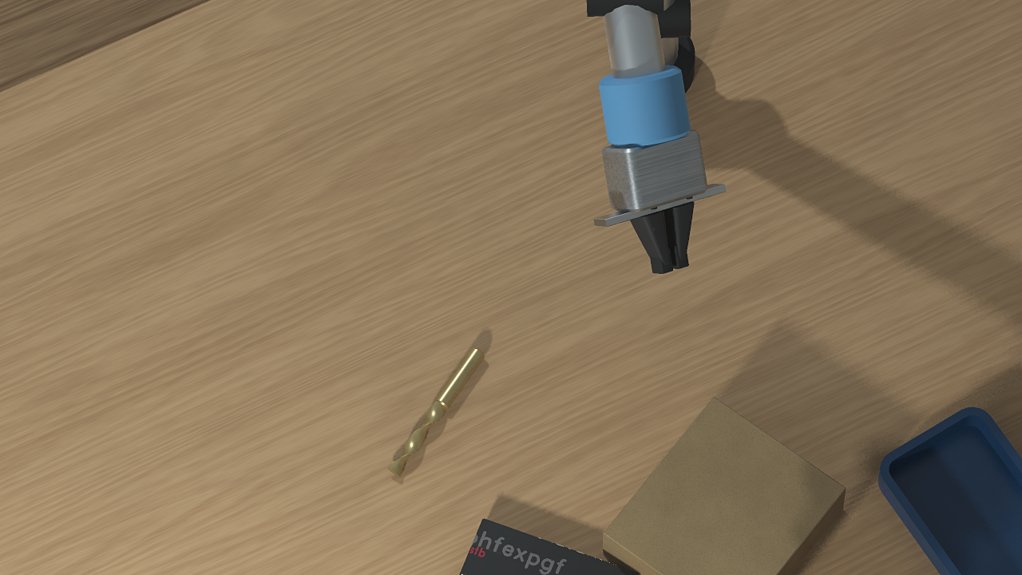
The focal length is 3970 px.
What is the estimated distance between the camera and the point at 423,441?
316.6cm

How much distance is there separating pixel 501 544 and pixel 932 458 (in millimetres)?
350

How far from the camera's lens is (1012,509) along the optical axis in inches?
123.26

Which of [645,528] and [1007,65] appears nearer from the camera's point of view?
[645,528]

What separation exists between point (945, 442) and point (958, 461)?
18 millimetres

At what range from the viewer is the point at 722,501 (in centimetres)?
309.4

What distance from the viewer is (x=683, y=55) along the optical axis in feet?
10.725

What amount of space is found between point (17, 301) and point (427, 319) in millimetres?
334

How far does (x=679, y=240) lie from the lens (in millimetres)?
2958

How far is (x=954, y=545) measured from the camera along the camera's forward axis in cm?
312.0

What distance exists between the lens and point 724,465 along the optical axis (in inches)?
122.30

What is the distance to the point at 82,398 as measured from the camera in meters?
3.194

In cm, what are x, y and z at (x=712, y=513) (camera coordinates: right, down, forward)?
(15.7, 17.5, 309.0)

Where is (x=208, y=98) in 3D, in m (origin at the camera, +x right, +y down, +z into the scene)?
(-0.251, -0.157, 3.303)

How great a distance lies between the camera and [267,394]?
3.192m

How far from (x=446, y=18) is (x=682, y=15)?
0.246 metres

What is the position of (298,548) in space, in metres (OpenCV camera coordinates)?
(-0.168, 0.206, 3.136)

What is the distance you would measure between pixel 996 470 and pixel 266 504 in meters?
0.579

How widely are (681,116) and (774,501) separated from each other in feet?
1.135
